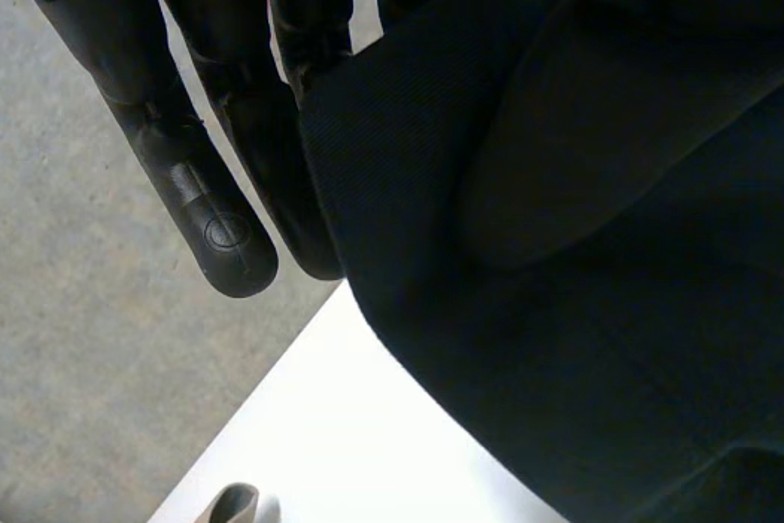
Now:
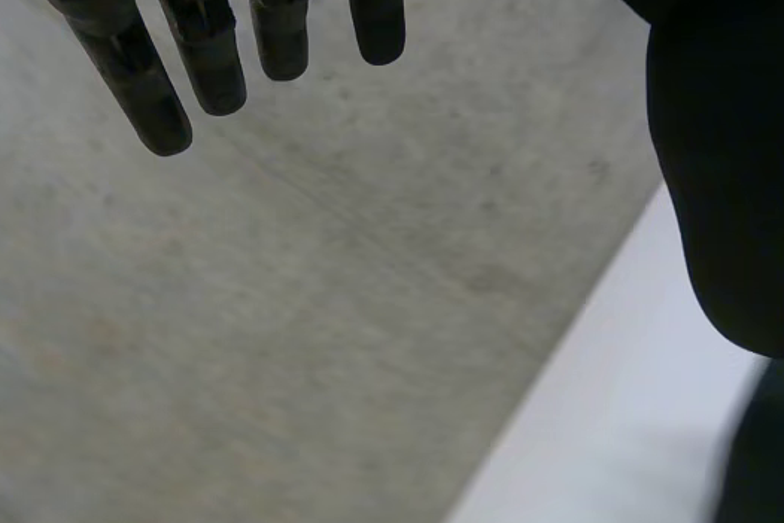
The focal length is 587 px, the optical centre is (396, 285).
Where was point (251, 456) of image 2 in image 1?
[113, 243]
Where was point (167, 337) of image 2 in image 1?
[15, 102]
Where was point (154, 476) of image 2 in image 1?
[2, 253]
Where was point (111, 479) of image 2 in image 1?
out of view
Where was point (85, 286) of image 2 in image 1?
out of view
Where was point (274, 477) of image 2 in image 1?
[138, 266]
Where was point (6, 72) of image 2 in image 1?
out of view
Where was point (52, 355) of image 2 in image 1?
out of view
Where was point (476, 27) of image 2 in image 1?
out of view
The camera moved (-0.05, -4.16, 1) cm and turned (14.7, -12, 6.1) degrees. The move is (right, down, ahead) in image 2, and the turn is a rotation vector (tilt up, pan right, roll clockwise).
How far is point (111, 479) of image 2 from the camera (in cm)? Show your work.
In image 1: out of view, so can't triangulate
Depth by eye ≈ 59.5 cm
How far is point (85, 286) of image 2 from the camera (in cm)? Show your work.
In image 1: out of view, so can't triangulate
Depth by eye ≈ 60.6 cm
